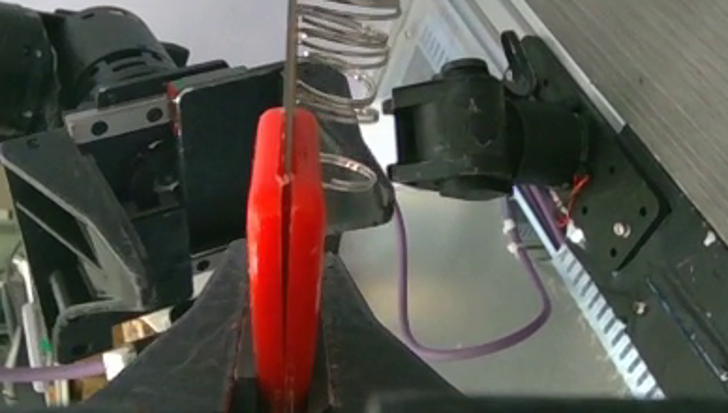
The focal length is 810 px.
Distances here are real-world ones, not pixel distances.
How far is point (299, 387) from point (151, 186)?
197 mm

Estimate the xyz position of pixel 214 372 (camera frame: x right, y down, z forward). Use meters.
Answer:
(-0.016, 0.017, 0.085)

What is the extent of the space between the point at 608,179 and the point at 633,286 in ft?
0.245

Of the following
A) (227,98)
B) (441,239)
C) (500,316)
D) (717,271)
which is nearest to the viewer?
(227,98)

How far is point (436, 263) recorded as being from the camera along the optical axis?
81.1 cm

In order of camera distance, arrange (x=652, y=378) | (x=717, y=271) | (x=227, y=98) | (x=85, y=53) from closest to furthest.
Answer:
(x=227, y=98) < (x=85, y=53) < (x=717, y=271) < (x=652, y=378)

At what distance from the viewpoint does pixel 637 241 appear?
1.829 ft

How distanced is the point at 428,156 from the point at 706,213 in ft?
0.570

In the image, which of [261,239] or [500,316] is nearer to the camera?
[261,239]

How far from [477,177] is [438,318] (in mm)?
298

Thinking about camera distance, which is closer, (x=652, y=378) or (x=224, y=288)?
(x=224, y=288)

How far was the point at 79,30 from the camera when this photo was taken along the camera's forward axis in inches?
13.77

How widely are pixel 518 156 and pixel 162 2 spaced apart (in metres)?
0.402

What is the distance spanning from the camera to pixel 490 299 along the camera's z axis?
2.377 feet

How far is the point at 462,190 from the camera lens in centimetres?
55.2

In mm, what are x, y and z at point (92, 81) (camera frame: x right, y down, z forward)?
(-110, -51, 320)

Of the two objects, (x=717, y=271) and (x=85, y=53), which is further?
(x=717, y=271)

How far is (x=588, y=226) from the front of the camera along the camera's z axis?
60.1 centimetres

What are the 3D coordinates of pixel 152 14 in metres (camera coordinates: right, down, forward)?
(-0.208, -0.190, 0.778)

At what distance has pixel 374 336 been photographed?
0.097 m

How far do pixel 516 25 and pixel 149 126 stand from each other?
473mm

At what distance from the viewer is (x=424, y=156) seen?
54.4cm

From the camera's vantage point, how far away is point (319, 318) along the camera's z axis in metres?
0.102
